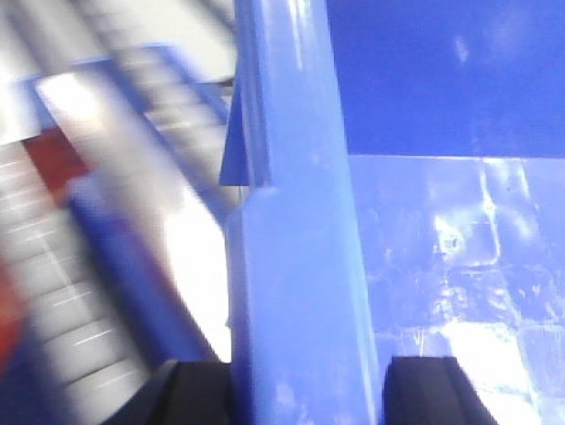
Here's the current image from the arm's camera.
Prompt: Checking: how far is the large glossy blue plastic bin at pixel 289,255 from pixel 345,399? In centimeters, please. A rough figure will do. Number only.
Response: 3

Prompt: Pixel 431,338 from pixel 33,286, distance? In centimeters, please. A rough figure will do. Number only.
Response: 27

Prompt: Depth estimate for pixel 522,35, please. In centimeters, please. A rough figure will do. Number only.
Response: 26

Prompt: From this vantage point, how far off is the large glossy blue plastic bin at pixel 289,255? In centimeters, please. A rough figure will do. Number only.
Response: 11

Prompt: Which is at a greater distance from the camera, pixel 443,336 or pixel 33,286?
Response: pixel 33,286

